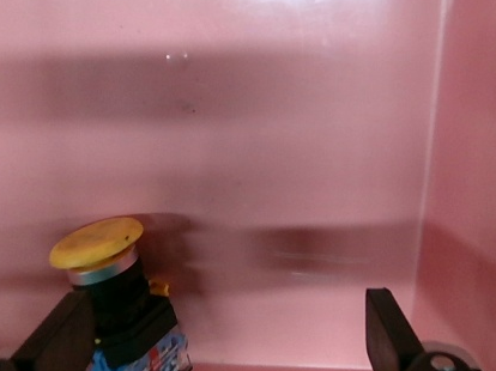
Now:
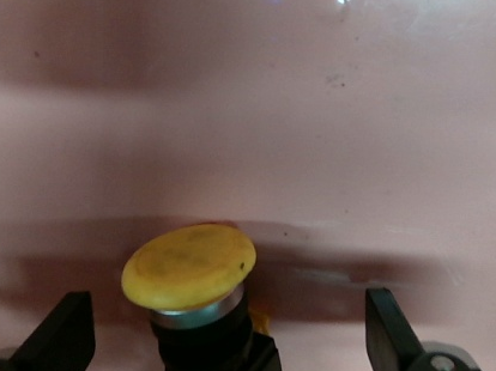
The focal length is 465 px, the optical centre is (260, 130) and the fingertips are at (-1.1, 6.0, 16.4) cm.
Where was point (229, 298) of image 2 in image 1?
[120, 261]
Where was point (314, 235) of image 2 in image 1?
[193, 219]
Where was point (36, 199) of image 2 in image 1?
out of view
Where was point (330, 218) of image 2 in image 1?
[202, 205]
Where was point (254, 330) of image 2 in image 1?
[152, 293]
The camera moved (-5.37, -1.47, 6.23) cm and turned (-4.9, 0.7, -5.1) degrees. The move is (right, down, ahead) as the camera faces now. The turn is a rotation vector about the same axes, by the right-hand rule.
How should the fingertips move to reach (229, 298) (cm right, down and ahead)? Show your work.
Same point in image 1: (120, 261)
Lens distortion: small
Without the rotation = (120, 261) rotated by (4.9, -0.7, 5.1) degrees = (107, 207)
Shift in x = 107 - 229 = -122 px
Pixels from centre = 107 - 260 = -153 px
Depth = (focal length * move right - pixels from centre * move ahead) / shift = (465 * (-5.37) - (-153) * 6.23) / (-122) = (-2497.05 - (-953.19)) / (-122) = -1543.86 / (-122) = 12.7 cm
Right of the camera = (x - centre x) * depth / focal length = (229 - 260) * 12.7 / 465 = -0.8 cm
Down from the camera = (y - centre y) * depth / focal length = (298 - 130) * 12.7 / 465 = 4.6 cm
From the fingertips = (right, down, depth) - fingertips = (-0.8, 4.6, 12.7) - (-1.1, 6.0, 16.4) = (0.3, -1.4, -3.7) cm
Between the fingers? maybe
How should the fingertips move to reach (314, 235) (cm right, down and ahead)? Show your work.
Same point in image 1: (193, 219)
Lens distortion: small
Without the rotation = (193, 219) rotated by (4.9, -0.7, 5.1) degrees = (182, 172)
Shift in x = 182 - 314 = -132 px
Pixels from centre = 182 - 260 = -78 px
Depth = (focal length * move right - pixels from centre * move ahead) / shift = (465 * (-5.37) - (-78) * 6.23) / (-132) = (-2497.05 - (-485.94)) / (-132) = -2011.11 / (-132) = 15.2 cm
Right of the camera = (x - centre x) * depth / focal length = (314 - 260) * 15.2 / 465 = 1.8 cm
Down from the camera = (y - centre y) * depth / focal length = (235 - 130) * 15.2 / 465 = 3.4 cm
From the fingertips = (right, down, depth) - fingertips = (1.8, 3.4, 15.2) - (-1.1, 6.0, 16.4) = (2.9, -2.6, -1.2) cm
Between the fingers? no
